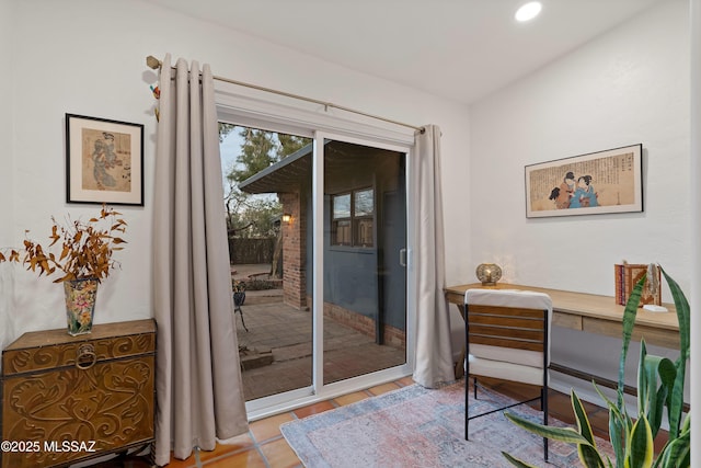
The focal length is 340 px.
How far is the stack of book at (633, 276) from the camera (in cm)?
220.9
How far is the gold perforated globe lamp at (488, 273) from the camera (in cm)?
306.1
